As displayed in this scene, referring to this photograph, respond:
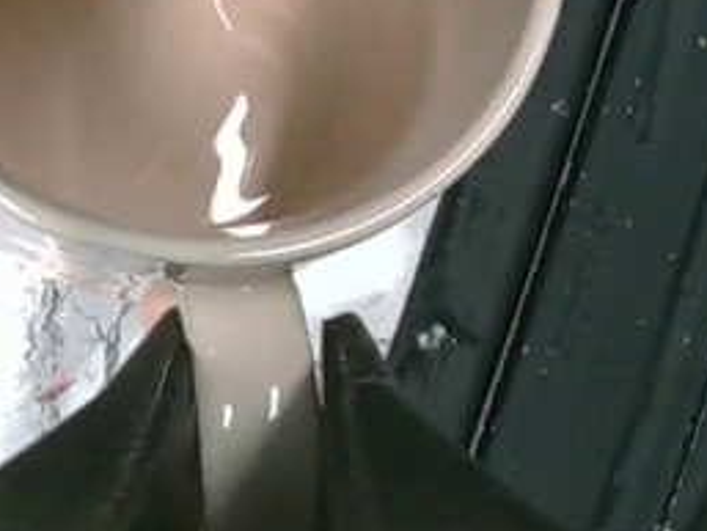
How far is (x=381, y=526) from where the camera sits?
0.078 m

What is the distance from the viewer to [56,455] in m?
0.094

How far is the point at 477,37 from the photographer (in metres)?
0.137

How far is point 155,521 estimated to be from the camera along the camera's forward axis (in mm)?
94

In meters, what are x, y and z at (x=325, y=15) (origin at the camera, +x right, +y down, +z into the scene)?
(-0.004, -0.039, 0.167)

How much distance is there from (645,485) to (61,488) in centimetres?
28.6

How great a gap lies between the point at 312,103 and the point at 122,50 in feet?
0.101

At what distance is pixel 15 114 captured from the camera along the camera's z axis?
15.7 centimetres

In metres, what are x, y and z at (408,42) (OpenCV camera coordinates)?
(0.008, -0.033, 0.156)

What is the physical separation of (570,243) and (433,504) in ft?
0.864

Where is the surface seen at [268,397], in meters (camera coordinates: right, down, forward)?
(-0.010, 0.014, 0.120)

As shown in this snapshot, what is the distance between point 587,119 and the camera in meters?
0.338

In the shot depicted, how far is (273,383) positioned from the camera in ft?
0.396

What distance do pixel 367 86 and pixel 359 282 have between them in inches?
6.69

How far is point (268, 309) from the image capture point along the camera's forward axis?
0.123 metres

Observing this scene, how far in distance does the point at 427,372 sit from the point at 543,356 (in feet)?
0.120

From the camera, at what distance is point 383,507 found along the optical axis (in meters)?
0.082
